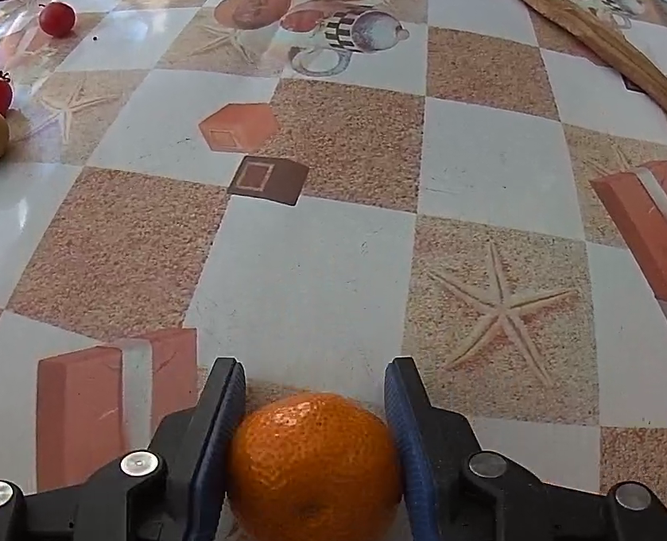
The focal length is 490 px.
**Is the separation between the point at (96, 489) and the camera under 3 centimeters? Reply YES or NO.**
NO

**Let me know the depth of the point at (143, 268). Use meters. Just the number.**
0.147

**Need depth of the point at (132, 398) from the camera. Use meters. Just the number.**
0.124

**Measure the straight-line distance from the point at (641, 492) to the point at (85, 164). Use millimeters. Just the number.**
199

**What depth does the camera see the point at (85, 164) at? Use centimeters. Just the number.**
17.1

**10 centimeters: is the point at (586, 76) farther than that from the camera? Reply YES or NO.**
YES

